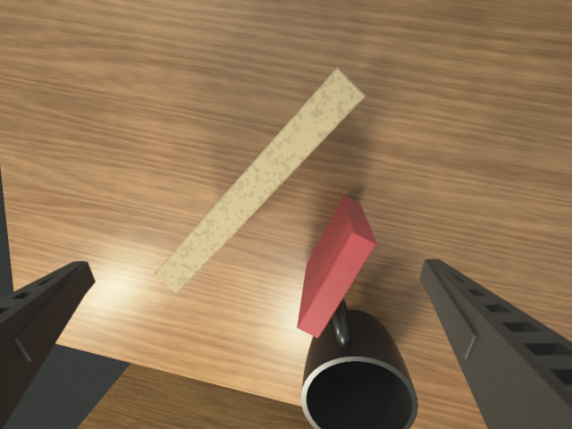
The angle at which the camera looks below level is 72°.
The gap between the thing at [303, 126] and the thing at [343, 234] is 4.6 cm.
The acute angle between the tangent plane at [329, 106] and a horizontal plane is 0°.
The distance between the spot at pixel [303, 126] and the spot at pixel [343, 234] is 7.6 cm.
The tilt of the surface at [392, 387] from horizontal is 84°.
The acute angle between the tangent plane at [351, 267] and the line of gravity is 90°.
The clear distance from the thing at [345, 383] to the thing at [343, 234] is 1.2 cm.
